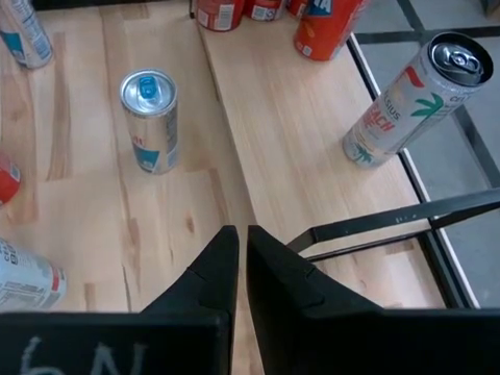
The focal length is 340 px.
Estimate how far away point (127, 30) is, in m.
0.502
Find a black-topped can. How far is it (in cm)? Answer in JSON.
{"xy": [449, 71], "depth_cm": 26.6}
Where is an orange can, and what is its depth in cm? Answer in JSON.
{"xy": [328, 20], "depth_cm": 38.8}
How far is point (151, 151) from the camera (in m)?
0.365
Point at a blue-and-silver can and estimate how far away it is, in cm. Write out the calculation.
Pixel: (148, 89)
Opposite edges: (127, 122), (176, 120)
Size in the image = √((176 - 127)² + (122 - 120)²) = 49 px
True size ≈ 4.7 cm
Depth = focal length · true size / size in the image = 340 · 4.7 / 49 = 32.6 cm
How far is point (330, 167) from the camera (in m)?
0.397
